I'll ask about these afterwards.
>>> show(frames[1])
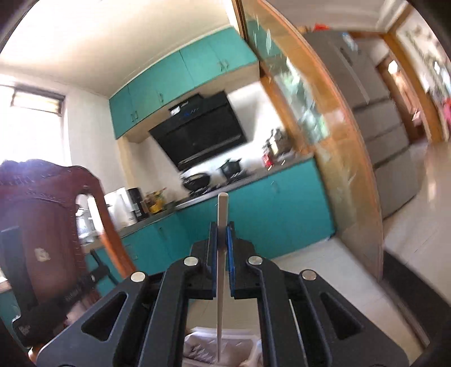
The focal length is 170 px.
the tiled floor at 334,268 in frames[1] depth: 3.0 feet.
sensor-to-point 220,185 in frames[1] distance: 5.3 feet.
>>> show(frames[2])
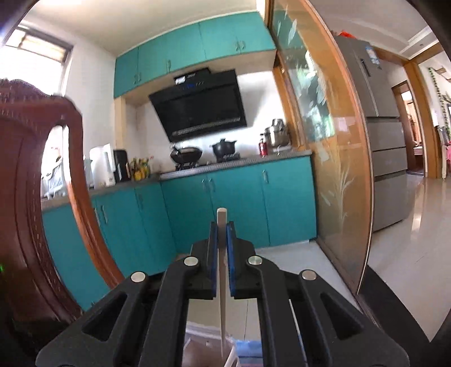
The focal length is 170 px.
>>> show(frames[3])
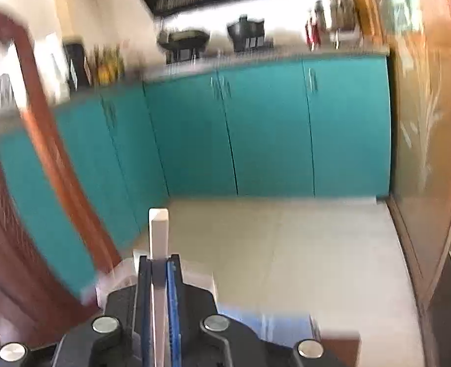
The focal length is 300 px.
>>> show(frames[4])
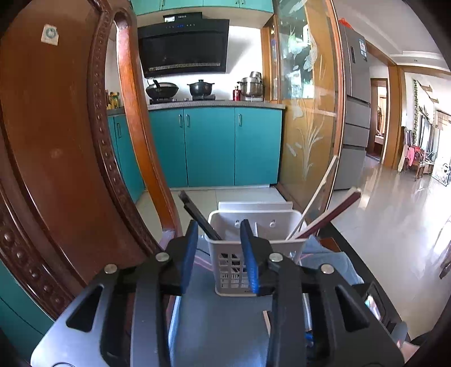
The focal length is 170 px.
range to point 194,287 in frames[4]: 0.9 feet.
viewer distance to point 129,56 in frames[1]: 4.2 feet.
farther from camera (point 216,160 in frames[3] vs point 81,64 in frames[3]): Point 216,160 in frames[3].
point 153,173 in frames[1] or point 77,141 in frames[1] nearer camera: Point 77,141 in frames[1].
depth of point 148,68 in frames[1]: 5.2 feet.
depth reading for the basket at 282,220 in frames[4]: 0.9 feet.
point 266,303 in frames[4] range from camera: 0.8 feet.
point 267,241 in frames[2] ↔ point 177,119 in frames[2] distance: 4.9 feet.
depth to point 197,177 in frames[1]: 5.3 feet.
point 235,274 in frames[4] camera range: 0.8 feet.
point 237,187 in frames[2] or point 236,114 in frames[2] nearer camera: Point 237,187 in frames[2].
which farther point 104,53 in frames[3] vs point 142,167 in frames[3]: Point 104,53 in frames[3].
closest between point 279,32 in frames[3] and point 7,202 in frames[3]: Point 7,202 in frames[3].
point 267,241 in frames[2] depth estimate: 4.5 feet.
